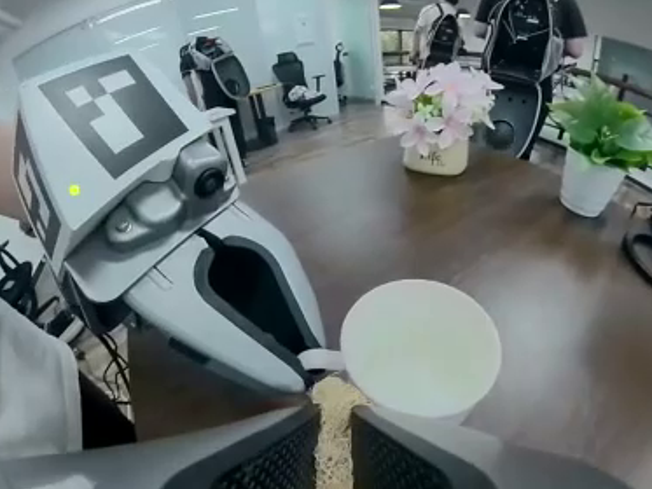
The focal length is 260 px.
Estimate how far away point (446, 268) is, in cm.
29.3
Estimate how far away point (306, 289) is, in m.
0.163
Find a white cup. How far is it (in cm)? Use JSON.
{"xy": [422, 346], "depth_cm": 13.1}
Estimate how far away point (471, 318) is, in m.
0.130
